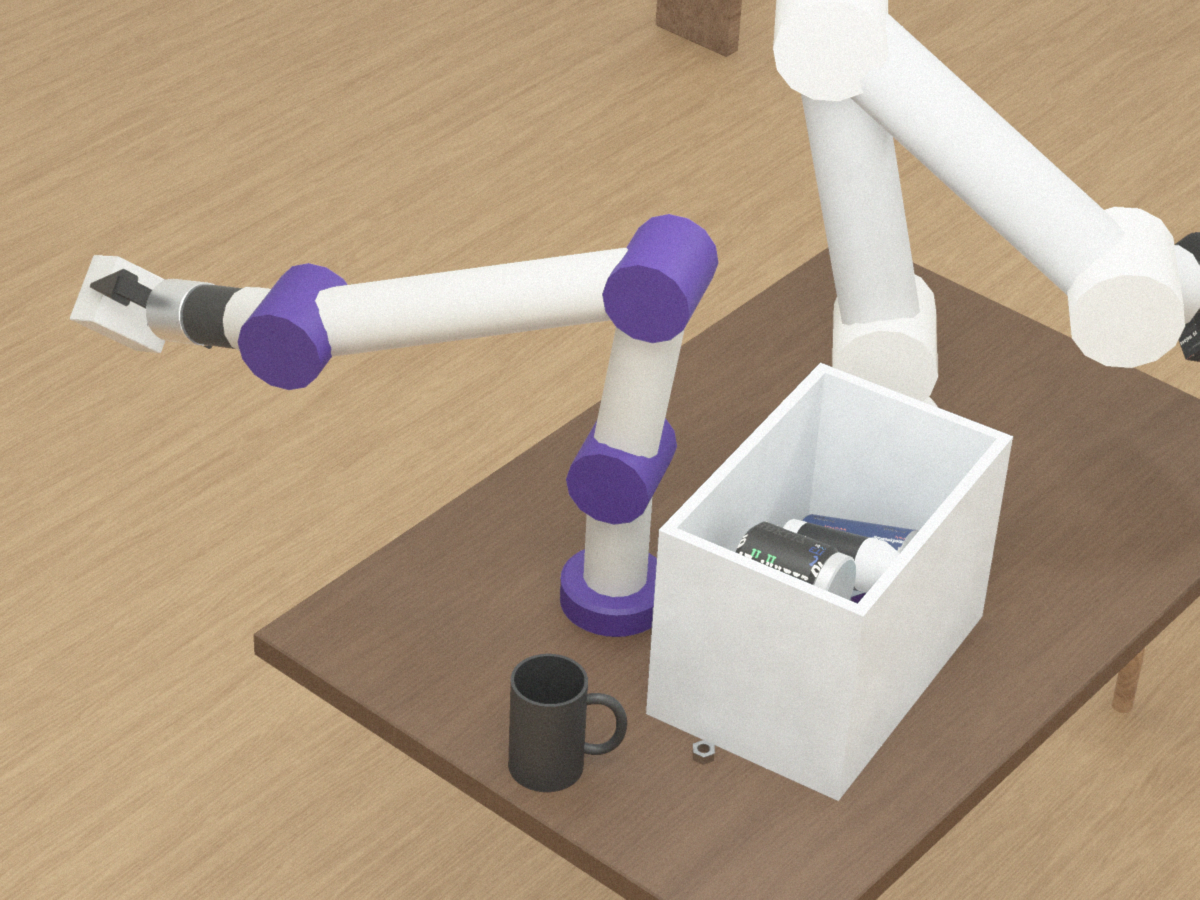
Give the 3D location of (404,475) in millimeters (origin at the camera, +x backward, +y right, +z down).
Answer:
(-3943, -283, 37)

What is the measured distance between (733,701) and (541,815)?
0.200 metres

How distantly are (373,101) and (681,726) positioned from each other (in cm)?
247.8

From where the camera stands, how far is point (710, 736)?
8.122 feet

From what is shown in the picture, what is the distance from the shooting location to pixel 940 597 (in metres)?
2.481

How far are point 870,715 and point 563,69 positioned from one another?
8.669ft

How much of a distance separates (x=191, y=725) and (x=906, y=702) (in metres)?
1.300

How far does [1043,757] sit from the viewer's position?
11.602ft

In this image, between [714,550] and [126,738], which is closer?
[714,550]

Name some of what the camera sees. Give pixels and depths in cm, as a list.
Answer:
- mug (553, 722): 236.9 cm

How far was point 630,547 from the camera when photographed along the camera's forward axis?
2.546 meters

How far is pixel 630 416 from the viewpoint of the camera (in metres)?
2.445

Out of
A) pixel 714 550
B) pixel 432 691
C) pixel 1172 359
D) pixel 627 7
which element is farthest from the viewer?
pixel 627 7

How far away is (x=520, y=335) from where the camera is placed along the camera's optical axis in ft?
13.874

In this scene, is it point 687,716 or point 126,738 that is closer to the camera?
point 687,716

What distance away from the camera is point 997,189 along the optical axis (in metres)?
2.521

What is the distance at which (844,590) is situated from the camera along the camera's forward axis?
2.434m

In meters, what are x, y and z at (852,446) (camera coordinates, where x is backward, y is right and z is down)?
(-2.595, 0.241, -0.003)
